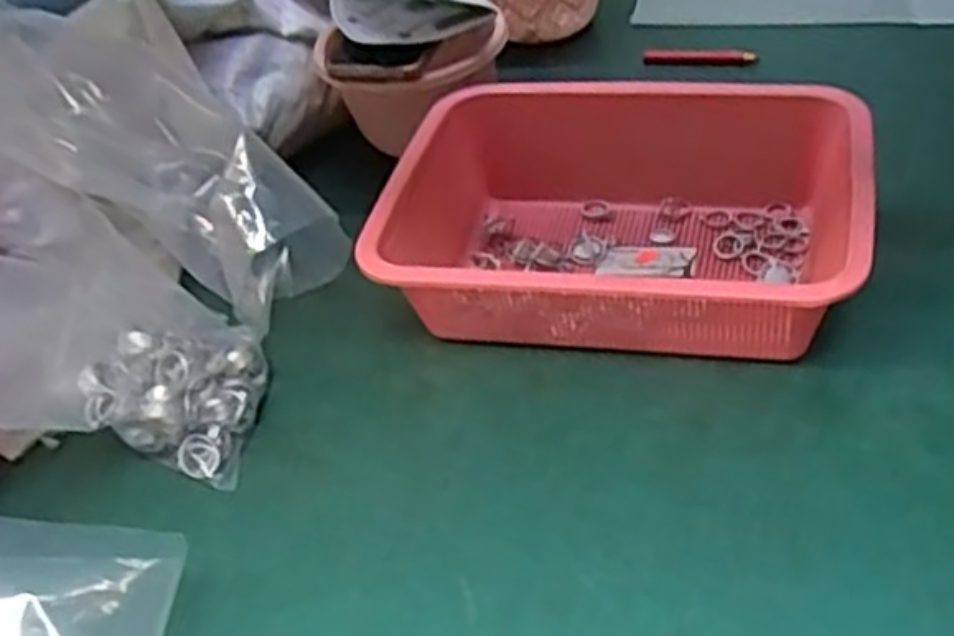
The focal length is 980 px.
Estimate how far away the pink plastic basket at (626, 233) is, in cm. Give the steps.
Endpoints: (365, 220), (877, 236)
Real size ≈ 33.7 cm
Size in the image = √((877 - 365)² + (236 - 220)²) = 512 px
Distance from the camera = focal length · real size / size in the image = 980 · 33.7 / 512 = 64.5 cm
